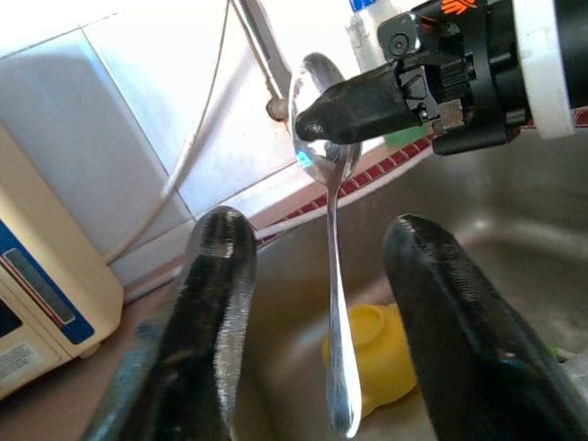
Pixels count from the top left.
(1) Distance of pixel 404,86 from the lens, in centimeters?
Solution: 16.4 cm, roughly.
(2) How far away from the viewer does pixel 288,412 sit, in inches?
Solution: The camera is 14.5 in from pixel 288,412.
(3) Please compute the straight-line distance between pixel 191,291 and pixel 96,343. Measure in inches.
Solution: Somewhere around 11.7 in.
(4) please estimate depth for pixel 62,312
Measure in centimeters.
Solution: It's about 28.8 cm away.
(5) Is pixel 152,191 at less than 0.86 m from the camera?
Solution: yep
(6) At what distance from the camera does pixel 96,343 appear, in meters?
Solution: Its depth is about 0.306 m.
